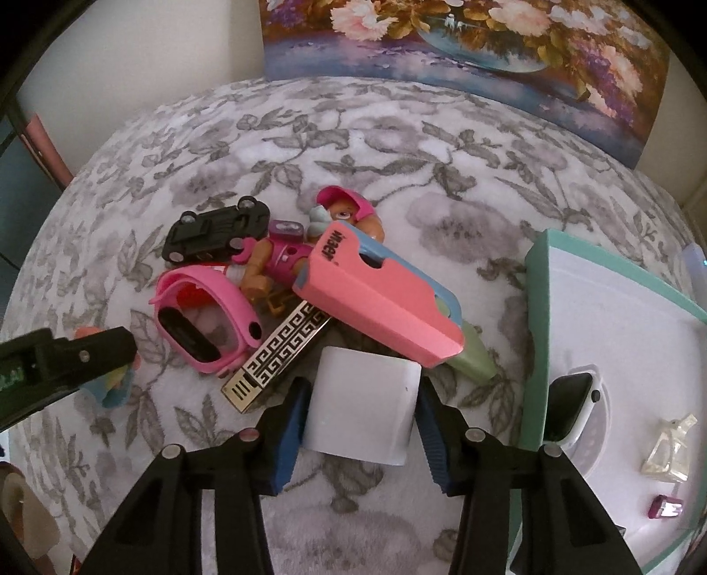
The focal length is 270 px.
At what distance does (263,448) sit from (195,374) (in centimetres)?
8.6

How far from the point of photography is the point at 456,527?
0.095 m

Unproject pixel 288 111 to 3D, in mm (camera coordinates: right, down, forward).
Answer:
(-78, -223, 236)

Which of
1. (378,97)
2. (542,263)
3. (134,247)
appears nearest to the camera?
(542,263)

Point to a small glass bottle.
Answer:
(667, 450)

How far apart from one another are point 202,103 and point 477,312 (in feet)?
1.618

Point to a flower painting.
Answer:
[464, 40]

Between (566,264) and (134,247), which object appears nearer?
(566,264)

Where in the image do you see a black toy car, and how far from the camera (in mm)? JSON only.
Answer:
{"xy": [217, 232], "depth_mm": 139}

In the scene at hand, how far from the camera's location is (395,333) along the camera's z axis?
0.097 metres

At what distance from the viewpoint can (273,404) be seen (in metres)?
0.124

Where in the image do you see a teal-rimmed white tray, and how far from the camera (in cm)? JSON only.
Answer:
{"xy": [536, 309], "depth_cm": 12.0}

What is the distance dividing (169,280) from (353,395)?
0.103m

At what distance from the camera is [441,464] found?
2.77 inches

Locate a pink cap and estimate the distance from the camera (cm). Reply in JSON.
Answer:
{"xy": [344, 194], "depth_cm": 12.7}

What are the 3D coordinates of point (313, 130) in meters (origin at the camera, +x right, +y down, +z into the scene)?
(-0.043, -0.169, 0.211)

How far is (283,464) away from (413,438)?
0.068 m

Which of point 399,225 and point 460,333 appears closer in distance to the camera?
point 460,333

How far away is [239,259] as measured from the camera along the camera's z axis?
0.122 metres

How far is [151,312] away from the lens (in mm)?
147

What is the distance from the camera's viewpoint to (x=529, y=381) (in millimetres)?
114

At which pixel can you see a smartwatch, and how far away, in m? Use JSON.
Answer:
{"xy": [570, 406], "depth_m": 0.087}

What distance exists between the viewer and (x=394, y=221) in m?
0.162
